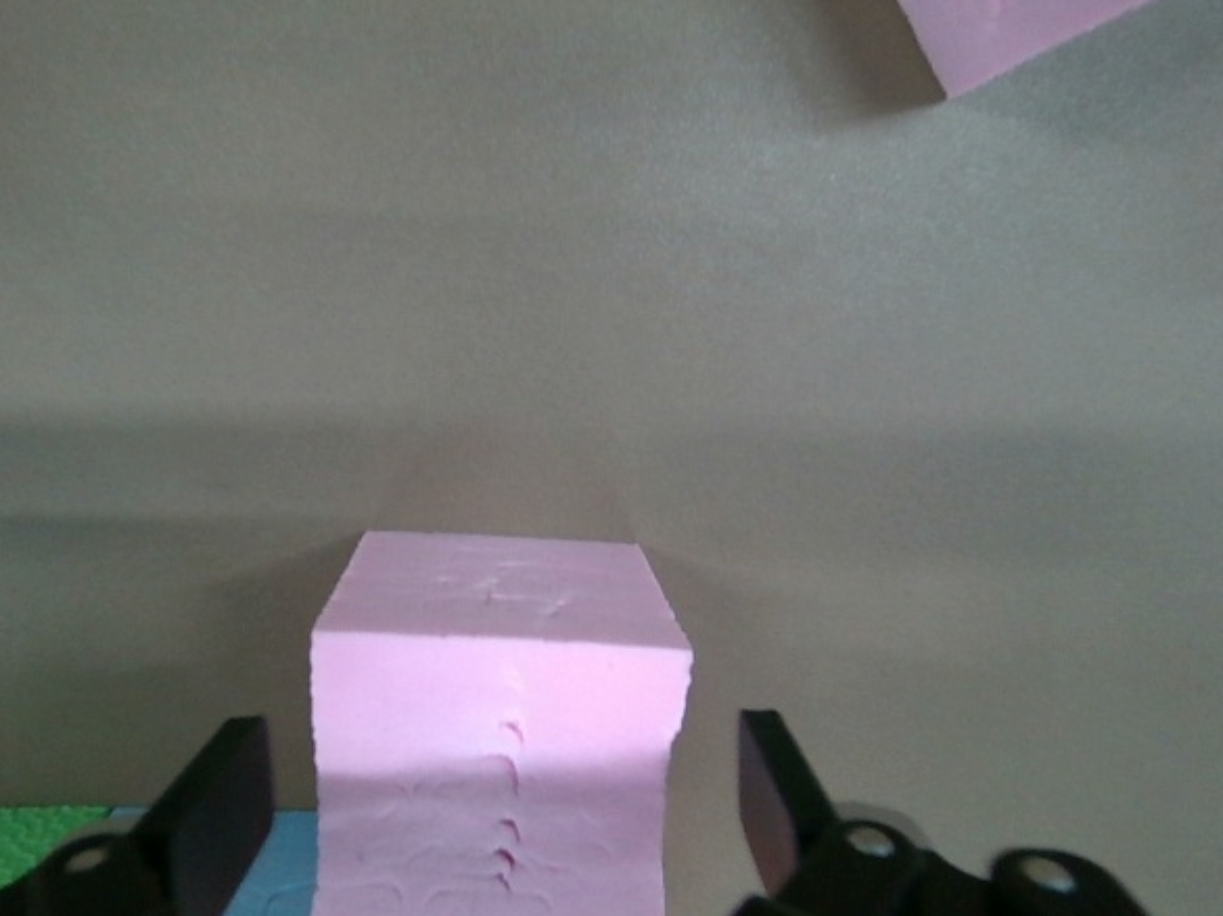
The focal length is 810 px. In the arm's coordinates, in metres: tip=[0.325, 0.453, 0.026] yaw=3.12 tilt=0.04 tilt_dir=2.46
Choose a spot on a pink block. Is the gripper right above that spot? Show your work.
Pink block: pixel (504, 733)
Going straight down, the gripper lands at: (505, 728)
Error right in the picture: about 0.001 m
Error up in the picture: about 0.017 m
Picture right, in the arm's axes = (cos(yaw), sin(yaw)) = (cos(3.12), sin(3.12)) = (-1.000, 0.022)
Picture up, in the arm's axes = (-sin(yaw), cos(yaw)) = (-0.022, -1.000)
Move = error right * picture right + error up * picture up = 0.001 * (-1.000, 0.022) + 0.017 * (-0.022, -1.000) = (-0.001, -0.017) m
New position = tip + move = (0.325, 0.453) + (-0.001, -0.017) = (0.324, 0.436) m
Length of the move = sqrt((-0.001)^2 + (-0.017)^2) = 0.017 m
Lined up (within 0.02 m)? 0.017 < 0.02, so yes
